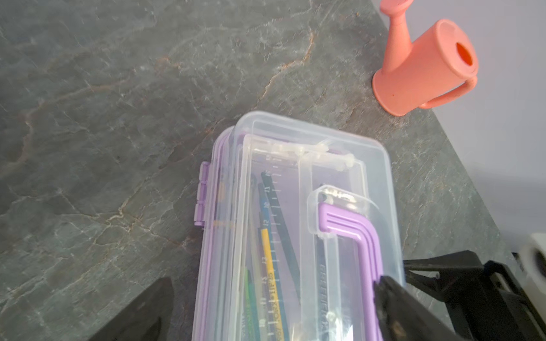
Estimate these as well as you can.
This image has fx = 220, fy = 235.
Q1. Measure how far point (x=198, y=122) and point (x=120, y=188) are from each other. (Unit: centimeters)
A1. about 10.7cm

Q2. For point (x=57, y=32) and point (x=95, y=264), whose distance to the camera is larger?
A2. point (x=57, y=32)

Q3. Estimate depth: point (x=198, y=122). (Unit: centimeters)
A3. about 26.5cm

Q4. Figure out whether point (x=31, y=327) or point (x=42, y=82) is nearer the camera.
A4. point (x=31, y=327)

Q5. Work out how far point (x=120, y=188) is from the camera's viewpoint. (Unit: centimeters)
A5. about 21.7cm

Q6. Give me the direct distance from point (x=57, y=32) to point (x=31, y=327). (Unit: centimeters)
A6. about 26.6cm

